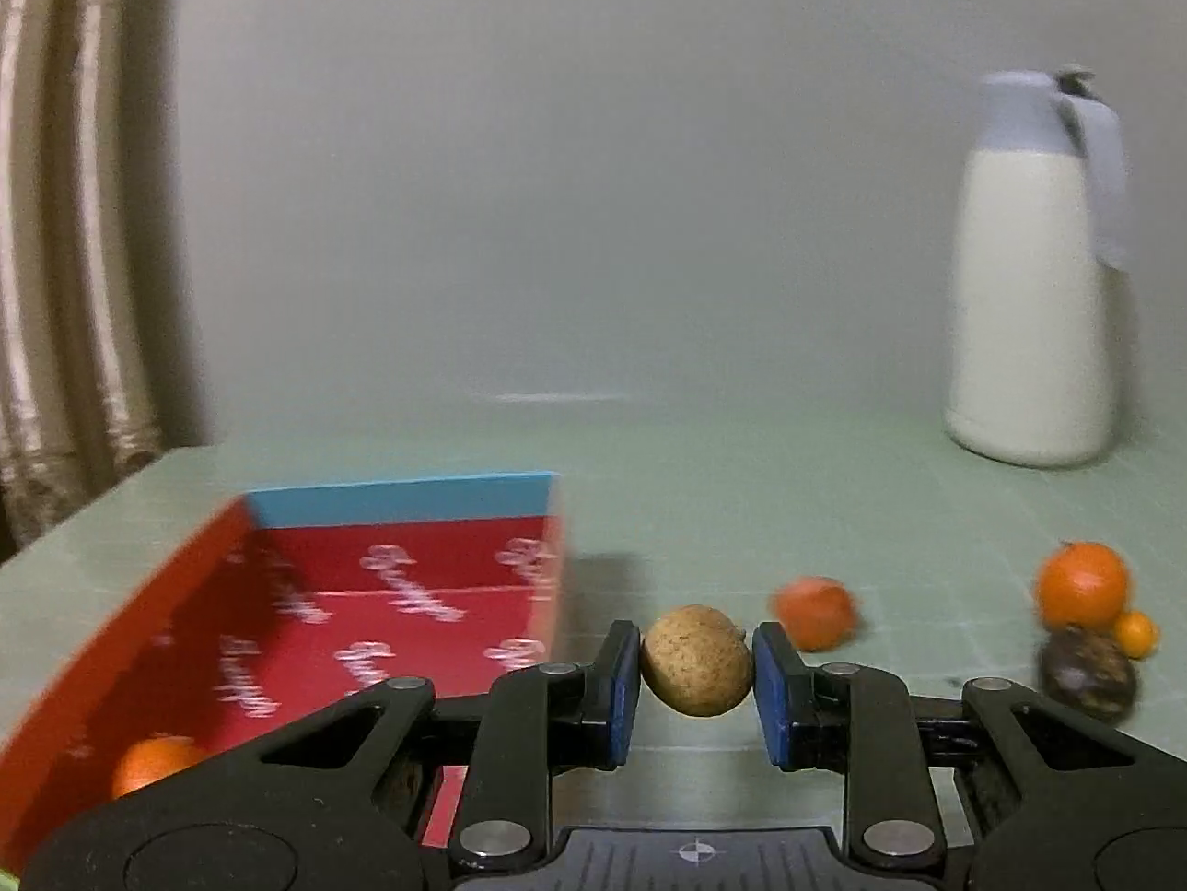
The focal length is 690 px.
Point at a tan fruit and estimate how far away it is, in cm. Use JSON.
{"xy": [696, 660], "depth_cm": 13.1}
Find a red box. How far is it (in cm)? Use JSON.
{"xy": [331, 612], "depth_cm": 29.4}
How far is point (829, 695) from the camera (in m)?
0.104
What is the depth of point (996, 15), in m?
0.433
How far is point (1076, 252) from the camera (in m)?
0.369
